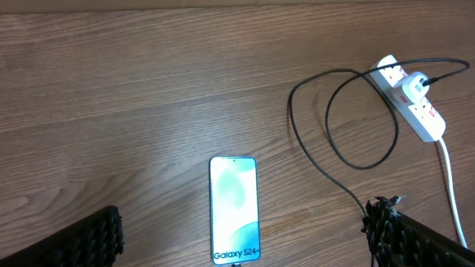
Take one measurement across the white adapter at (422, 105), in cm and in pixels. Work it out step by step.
Actual size ≈ 18.0 cm
Edges: (389, 67), (443, 130)
Apparent size = sqrt((443 - 389)^2 + (130 - 67)^2) = 83 px
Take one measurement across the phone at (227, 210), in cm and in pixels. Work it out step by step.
Actual size ≈ 7.4 cm
Edges: (211, 211), (258, 209)
Apparent size = sqrt((258 - 211)^2 + (211 - 209)^2) = 47 px
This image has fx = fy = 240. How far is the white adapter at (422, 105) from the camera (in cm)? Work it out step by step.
Depth = focal length * actual size / apparent size = 240 * 18.0 / 83 = 52.0 cm
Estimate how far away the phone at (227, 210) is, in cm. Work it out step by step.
Depth = focal length * actual size / apparent size = 240 * 7.4 / 47 = 37.8 cm
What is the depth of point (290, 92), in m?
0.446
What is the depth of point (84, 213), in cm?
32.0
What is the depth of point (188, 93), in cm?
39.0
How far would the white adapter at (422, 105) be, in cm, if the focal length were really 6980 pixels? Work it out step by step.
Depth = focal length * actual size / apparent size = 6980 * 18.0 / 83 = 1513.7 cm
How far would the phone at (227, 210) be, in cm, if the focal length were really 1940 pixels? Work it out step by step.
Depth = focal length * actual size / apparent size = 1940 * 7.4 / 47 = 305.4 cm
